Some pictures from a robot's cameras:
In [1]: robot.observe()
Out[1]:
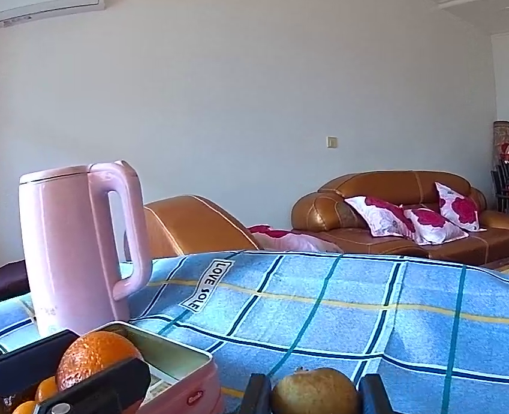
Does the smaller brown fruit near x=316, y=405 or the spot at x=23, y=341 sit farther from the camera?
spot at x=23, y=341

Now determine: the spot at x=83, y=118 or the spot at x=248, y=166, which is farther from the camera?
spot at x=248, y=166

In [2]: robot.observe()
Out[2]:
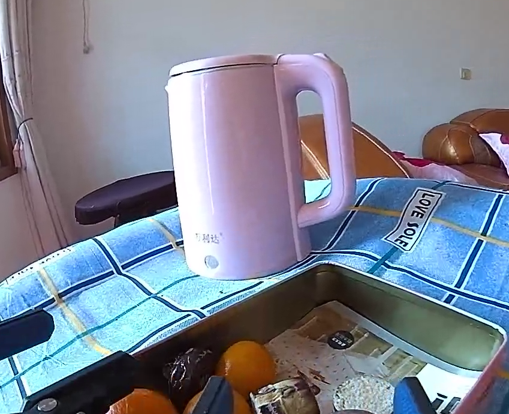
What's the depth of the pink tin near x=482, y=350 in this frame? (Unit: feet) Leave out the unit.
0.6

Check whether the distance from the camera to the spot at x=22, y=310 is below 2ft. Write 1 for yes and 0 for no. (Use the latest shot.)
1

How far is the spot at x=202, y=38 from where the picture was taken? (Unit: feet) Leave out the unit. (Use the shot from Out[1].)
7.9

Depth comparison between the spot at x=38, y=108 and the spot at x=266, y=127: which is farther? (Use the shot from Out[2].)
spot at x=38, y=108

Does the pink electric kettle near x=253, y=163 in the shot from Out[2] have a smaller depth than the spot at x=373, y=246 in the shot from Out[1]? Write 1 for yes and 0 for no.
1

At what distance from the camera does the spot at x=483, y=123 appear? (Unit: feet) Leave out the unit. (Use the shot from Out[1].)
12.0

